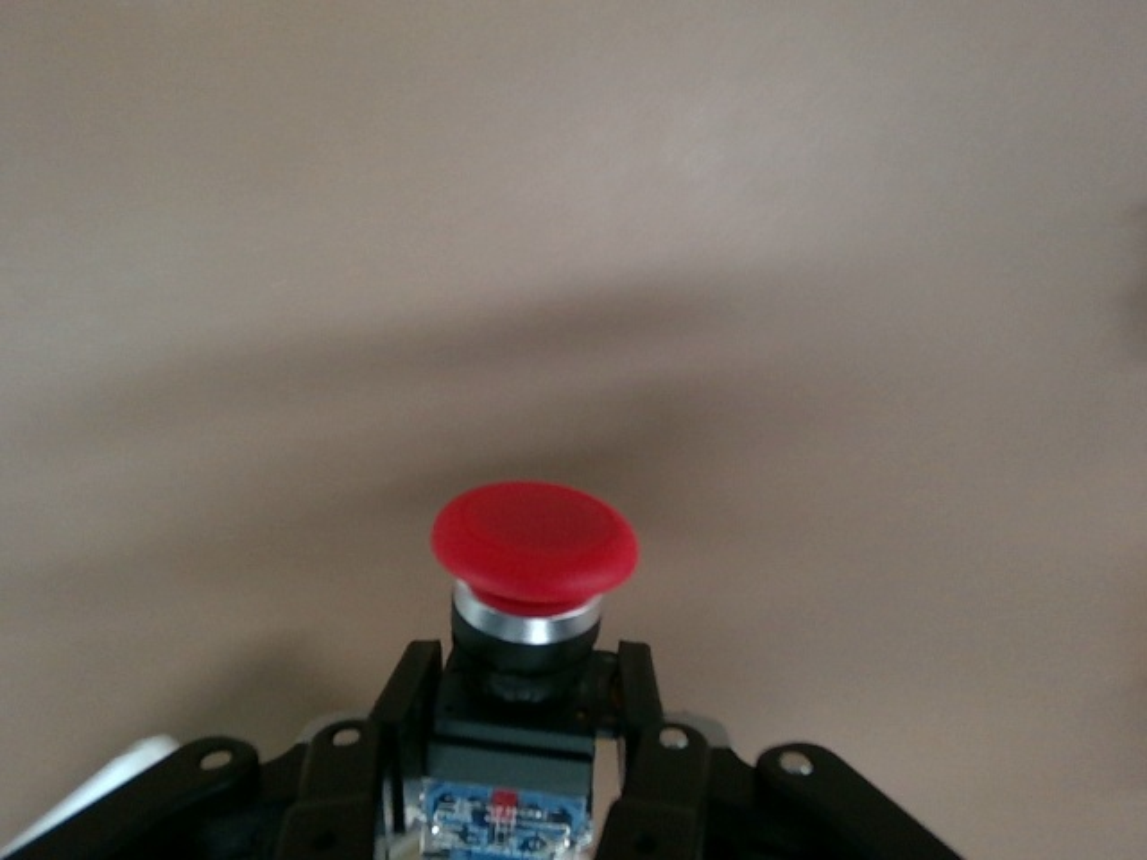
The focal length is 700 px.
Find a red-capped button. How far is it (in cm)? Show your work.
Position in the image: (534, 547)
Edge pixels: (434, 549), (637, 549)
Size in the image = 637 - 434 = 203 px
Actual size ≈ 3.8 cm
Depth = focal length * actual size / size in the image = 700 * 3.8 / 203 = 13.1 cm
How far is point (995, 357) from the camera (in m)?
0.366
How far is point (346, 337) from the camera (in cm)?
39.4
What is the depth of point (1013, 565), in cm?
39.7
